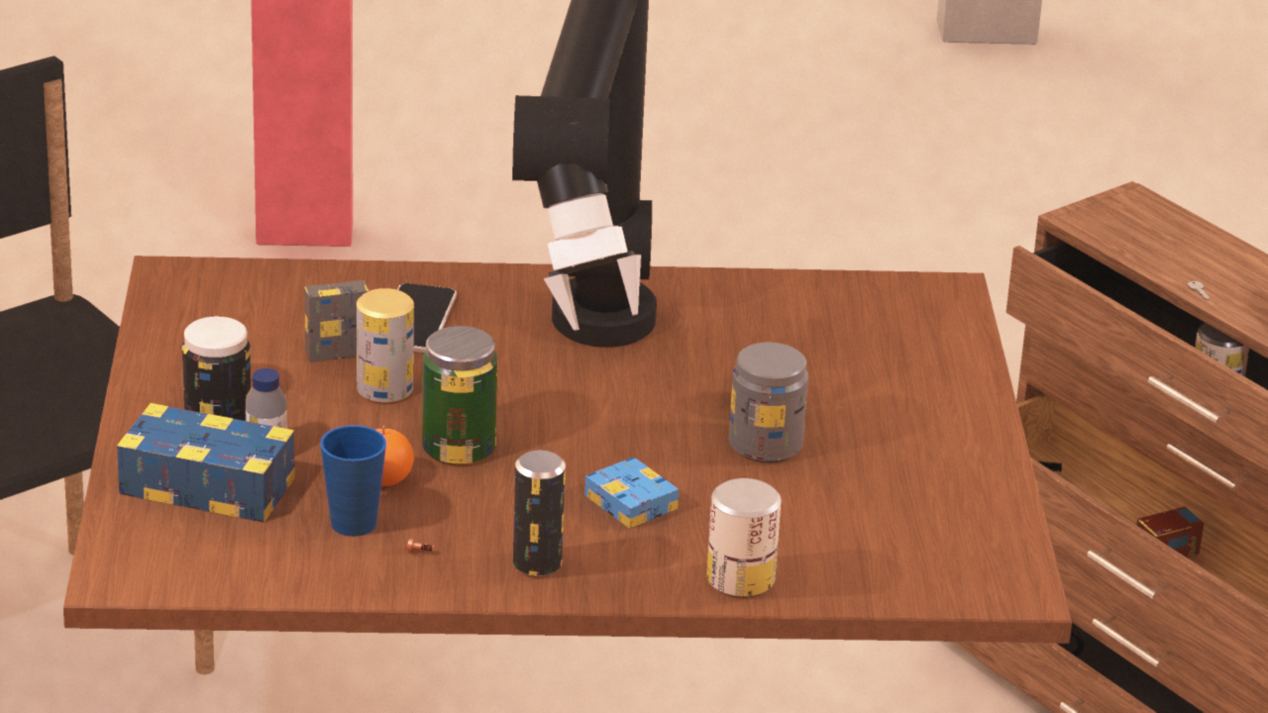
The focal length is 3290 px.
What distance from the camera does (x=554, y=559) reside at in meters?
3.54

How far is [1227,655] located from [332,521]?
1509mm

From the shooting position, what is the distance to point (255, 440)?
3638 millimetres

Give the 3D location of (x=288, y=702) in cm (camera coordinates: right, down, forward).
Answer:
(-50.9, 51.1, 484.9)

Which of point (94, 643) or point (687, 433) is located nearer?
point (687, 433)

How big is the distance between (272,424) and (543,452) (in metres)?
0.35

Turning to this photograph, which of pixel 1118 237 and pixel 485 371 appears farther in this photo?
pixel 1118 237

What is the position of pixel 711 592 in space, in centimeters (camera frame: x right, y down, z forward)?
(8.4, 25.4, 353.6)

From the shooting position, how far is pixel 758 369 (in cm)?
371.4

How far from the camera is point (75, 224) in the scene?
6.07 metres

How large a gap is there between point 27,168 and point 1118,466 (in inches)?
65.90

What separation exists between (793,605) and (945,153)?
3045 mm

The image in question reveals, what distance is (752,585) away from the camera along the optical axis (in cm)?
351.9

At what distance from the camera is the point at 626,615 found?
3495mm

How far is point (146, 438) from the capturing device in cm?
363.2

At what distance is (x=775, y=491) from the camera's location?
3.51 meters

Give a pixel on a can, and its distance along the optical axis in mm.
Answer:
(539, 513), 3500 mm

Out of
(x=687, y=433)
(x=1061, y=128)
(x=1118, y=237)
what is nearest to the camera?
(x=687, y=433)
